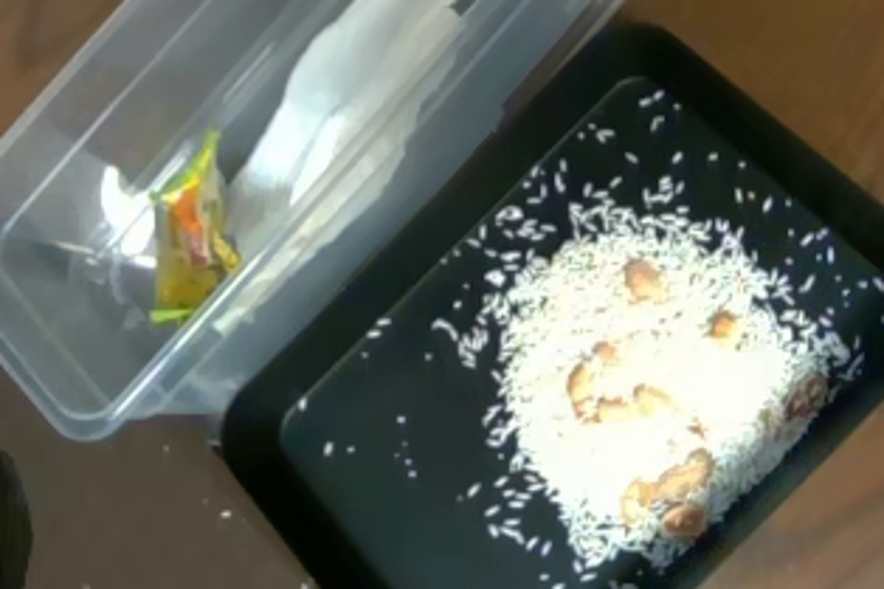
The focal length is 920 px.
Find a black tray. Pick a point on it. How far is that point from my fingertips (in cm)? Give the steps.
Where the fingertips would meet: at (462, 536), depth: about 9.5 cm
Black tray: at (370, 387), depth: about 42.8 cm
Forward = object depth - fingertip depth = 42.8 - 9.5 = 33.3 cm
Right of the fingertips: about -4.4 cm
Down from the fingertips: about 5.2 cm
Distance = sqrt(forward^2 + right^2 + down^2) = sqrt(33.3^2 + (-4.4)^2 + 5.2^2) = 34.0 cm
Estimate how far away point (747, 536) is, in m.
0.371
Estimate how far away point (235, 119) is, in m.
0.466
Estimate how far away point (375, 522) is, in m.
0.411
